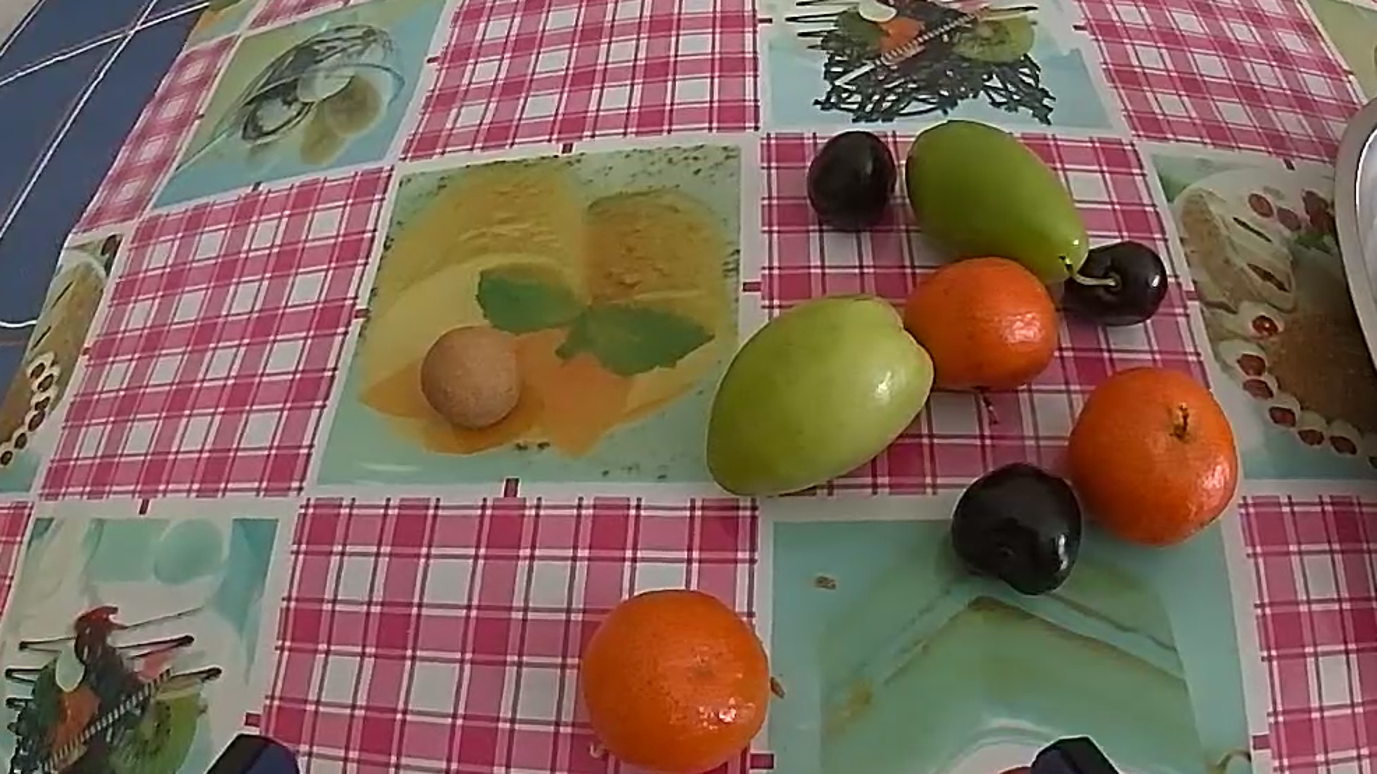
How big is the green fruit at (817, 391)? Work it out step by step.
True size ≈ 5.1 cm
Edge pixels: (710, 469), (904, 330)
Size in the image = √((904 - 710)² + (469 - 330)²) = 239 px
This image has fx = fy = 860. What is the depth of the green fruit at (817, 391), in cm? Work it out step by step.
Distance from the camera = focal length · true size / size in the image = 860 · 5.1 / 239 = 18.4 cm
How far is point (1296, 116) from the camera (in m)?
0.225
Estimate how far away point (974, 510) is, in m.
0.173
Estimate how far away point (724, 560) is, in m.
0.196
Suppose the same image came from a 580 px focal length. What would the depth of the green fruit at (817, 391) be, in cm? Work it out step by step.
Distance from the camera = focal length · true size / size in the image = 580 · 5.1 / 239 = 12.4 cm
